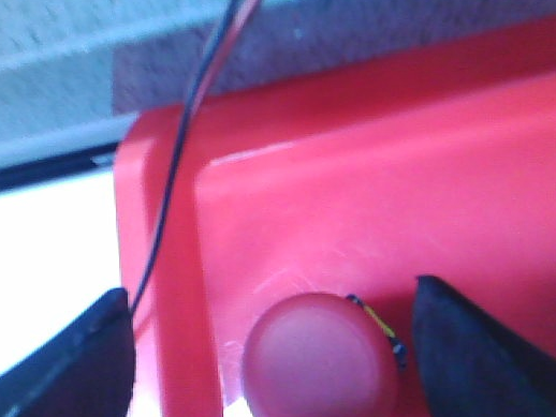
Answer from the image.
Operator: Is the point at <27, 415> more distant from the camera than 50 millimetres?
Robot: yes
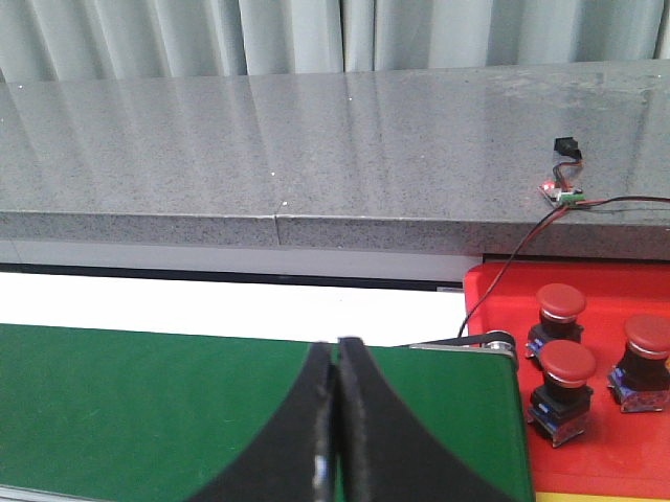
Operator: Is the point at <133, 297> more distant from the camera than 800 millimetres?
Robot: no
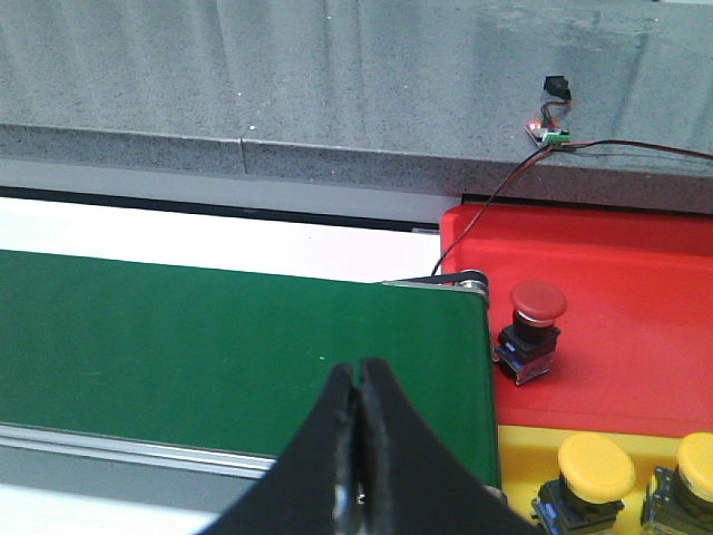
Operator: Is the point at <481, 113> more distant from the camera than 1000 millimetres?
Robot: no
